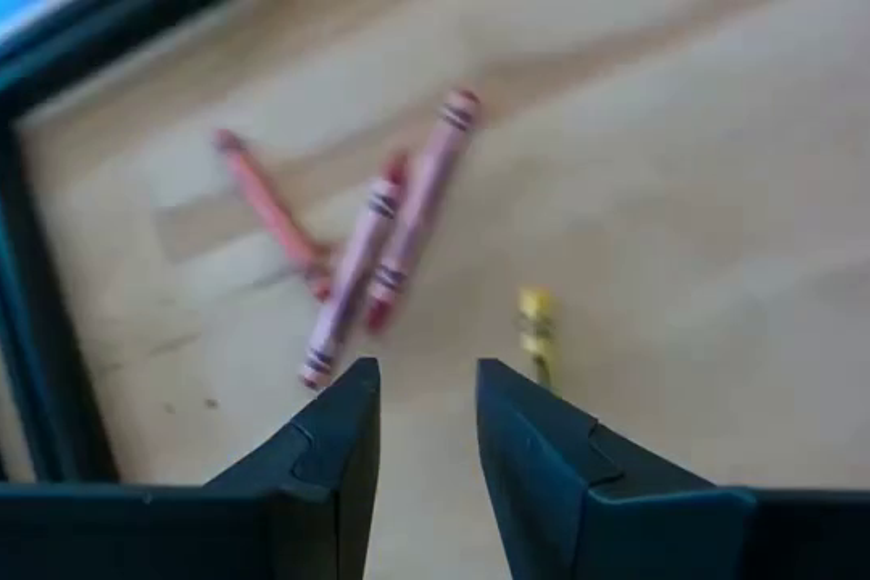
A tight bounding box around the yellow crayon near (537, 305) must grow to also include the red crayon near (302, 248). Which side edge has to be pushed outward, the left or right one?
left
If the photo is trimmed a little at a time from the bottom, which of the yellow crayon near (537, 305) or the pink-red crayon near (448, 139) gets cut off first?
the yellow crayon
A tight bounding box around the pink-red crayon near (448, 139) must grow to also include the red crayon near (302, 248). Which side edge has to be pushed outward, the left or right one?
left
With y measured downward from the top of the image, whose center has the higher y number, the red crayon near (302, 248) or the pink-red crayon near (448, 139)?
the red crayon
